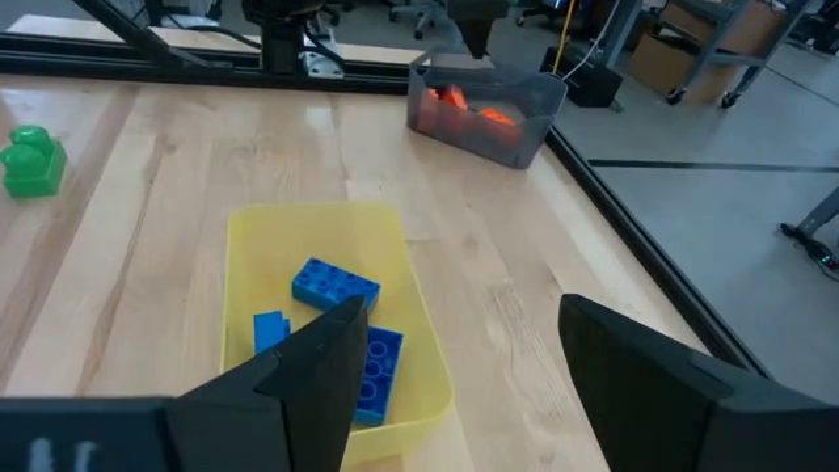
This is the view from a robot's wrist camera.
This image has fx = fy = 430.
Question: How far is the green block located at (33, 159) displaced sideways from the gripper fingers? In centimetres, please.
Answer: 34.1 left

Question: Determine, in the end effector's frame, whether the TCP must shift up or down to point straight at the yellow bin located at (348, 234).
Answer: down

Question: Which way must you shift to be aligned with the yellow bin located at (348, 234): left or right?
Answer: left

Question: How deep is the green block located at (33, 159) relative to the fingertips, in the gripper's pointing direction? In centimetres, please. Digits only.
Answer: 26.1

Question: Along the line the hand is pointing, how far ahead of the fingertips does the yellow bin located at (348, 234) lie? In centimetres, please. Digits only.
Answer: 23.7

